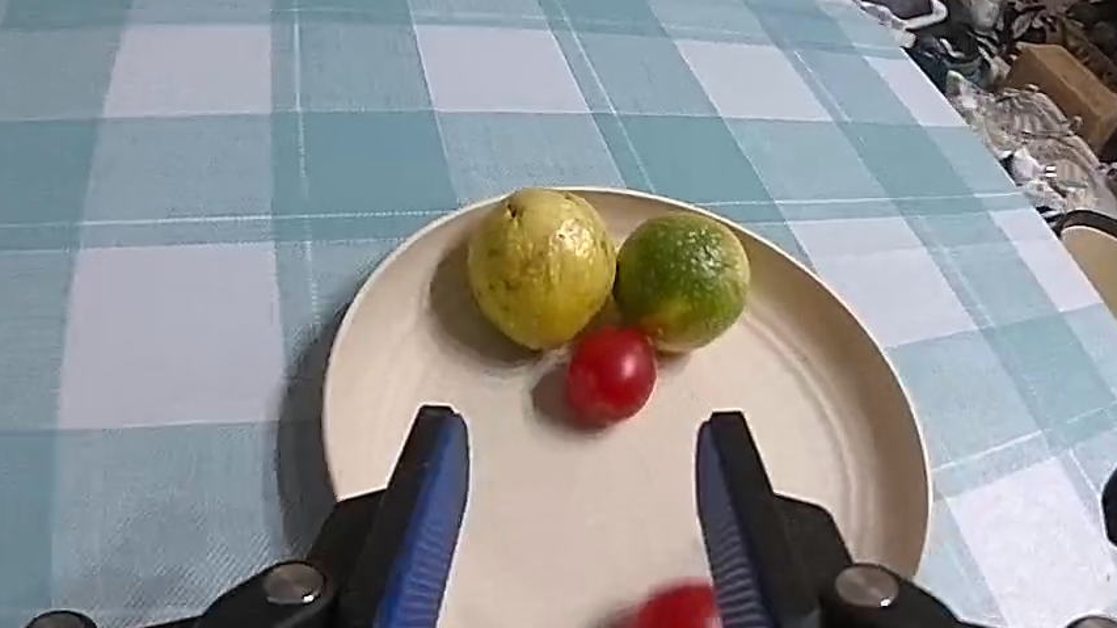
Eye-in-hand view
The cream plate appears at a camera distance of 27.0 centimeters.
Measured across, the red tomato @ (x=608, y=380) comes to 3.3 centimeters.
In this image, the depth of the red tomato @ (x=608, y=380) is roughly 28.8 centimeters.
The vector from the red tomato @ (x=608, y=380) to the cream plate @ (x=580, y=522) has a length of 5.2 centimeters.
